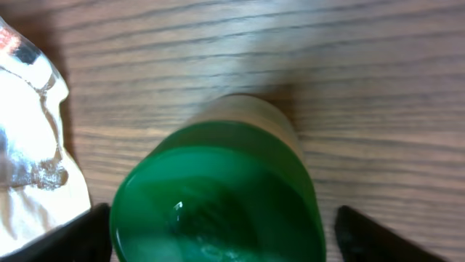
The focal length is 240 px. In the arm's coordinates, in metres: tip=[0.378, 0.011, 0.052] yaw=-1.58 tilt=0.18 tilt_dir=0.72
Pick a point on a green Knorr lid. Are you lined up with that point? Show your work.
Green Knorr lid: at (215, 201)
Spot straight below the gripper: (241, 157)
Gap right in the picture: about -0.001 m
Gap up in the picture: about 0.022 m, ignoring height (the point only appears below the landing spot because of the viewpoint)
Picture right, in the arm's axes = (cos(yaw), sin(yaw)) = (cos(-1.58), sin(-1.58)) = (-0.009, -1.000)
Picture up, in the arm's axes = (-sin(yaw), cos(yaw)) = (1.000, -0.009)
Move = gap right * picture right + gap up * picture up = -0.001 * (-0.009, -1.000) + 0.022 * (1.000, -0.009) = (0.022, 0.001) m
Target = tip + move = (0.378, 0.011) + (0.022, 0.001) = (0.400, 0.012) m
Distance to move = sqrt(0.022^2 + 0.001^2) = 0.022 m
Lined up (within 0.02 m)? 0.022 >= 0.02, so no
